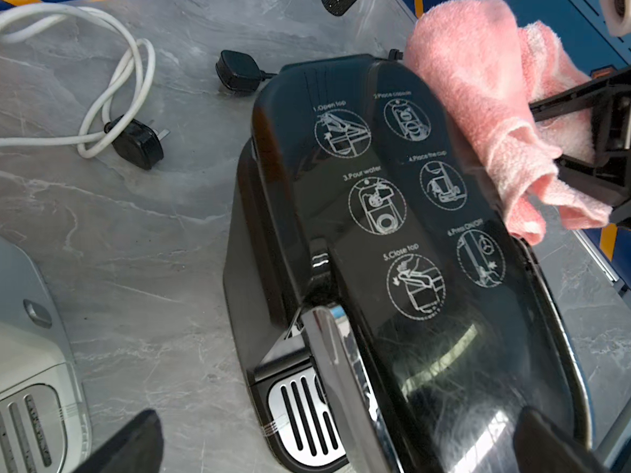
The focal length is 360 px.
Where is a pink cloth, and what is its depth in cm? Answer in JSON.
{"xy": [489, 66], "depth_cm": 19.5}
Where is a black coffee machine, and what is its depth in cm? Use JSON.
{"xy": [400, 338], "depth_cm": 11.9}
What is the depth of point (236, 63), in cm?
39.9
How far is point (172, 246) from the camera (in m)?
0.34
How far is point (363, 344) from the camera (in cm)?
11.8
